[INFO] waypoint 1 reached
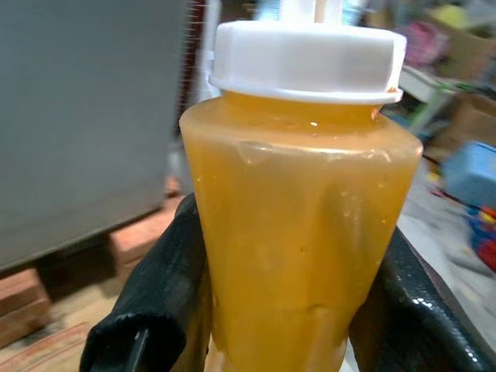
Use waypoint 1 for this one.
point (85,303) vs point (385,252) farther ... point (85,303)
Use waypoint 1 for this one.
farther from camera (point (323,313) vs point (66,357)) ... point (66,357)
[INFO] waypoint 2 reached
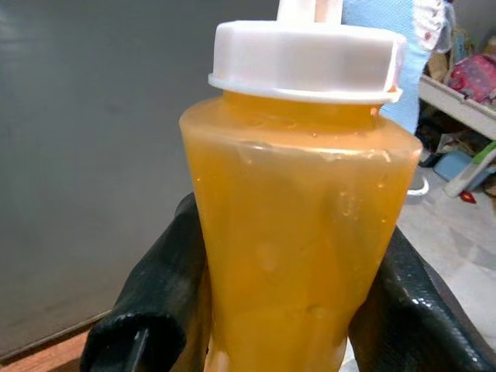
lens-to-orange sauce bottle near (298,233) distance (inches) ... 2
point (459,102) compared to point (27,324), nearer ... point (27,324)
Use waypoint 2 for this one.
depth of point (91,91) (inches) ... 12
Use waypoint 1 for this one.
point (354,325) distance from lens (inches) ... 3
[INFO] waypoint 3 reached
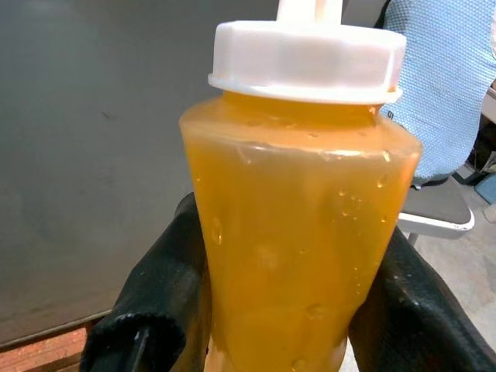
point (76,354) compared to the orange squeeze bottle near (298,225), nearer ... orange squeeze bottle near (298,225)
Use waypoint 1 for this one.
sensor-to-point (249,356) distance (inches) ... 3
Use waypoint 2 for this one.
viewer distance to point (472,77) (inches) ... 50
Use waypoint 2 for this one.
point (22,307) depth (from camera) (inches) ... 17
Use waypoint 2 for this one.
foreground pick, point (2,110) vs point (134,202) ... point (2,110)
